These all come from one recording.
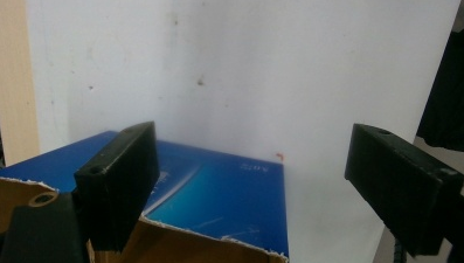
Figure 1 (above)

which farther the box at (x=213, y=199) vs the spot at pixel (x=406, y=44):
spot at pixel (x=406, y=44)
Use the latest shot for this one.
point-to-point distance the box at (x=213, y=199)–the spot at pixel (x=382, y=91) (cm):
22.0
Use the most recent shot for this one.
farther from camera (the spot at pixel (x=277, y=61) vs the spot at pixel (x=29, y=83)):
spot at pixel (x=29, y=83)
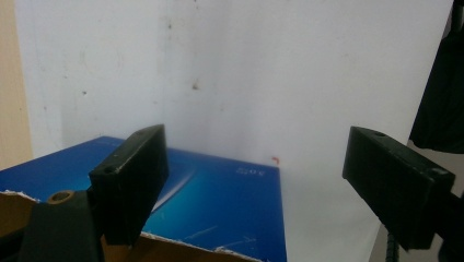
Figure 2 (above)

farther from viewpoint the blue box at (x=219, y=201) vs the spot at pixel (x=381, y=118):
spot at pixel (x=381, y=118)
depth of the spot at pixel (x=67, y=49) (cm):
30.6
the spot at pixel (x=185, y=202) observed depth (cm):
20.1
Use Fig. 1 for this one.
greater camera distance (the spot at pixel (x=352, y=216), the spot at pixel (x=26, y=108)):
spot at pixel (x=26, y=108)
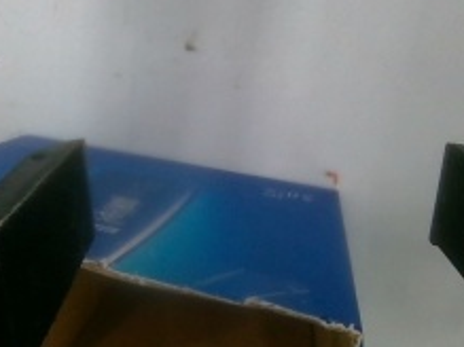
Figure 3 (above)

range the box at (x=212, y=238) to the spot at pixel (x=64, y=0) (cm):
21.0
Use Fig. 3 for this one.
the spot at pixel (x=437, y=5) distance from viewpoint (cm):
28.7
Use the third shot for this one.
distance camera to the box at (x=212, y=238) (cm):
23.4
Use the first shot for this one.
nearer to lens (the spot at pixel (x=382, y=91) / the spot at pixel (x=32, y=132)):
spot at pixel (x=382, y=91)
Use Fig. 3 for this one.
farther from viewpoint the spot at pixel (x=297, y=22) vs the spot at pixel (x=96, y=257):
spot at pixel (x=297, y=22)
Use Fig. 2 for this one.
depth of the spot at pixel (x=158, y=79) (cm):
29.7
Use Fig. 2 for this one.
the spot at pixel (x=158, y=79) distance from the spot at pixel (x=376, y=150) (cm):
26.7
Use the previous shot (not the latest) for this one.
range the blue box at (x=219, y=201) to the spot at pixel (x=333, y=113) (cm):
16.8
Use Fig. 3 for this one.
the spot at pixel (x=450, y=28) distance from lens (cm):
29.0
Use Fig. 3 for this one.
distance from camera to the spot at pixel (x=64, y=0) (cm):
32.0
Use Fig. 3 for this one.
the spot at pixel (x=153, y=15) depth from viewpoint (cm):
31.4
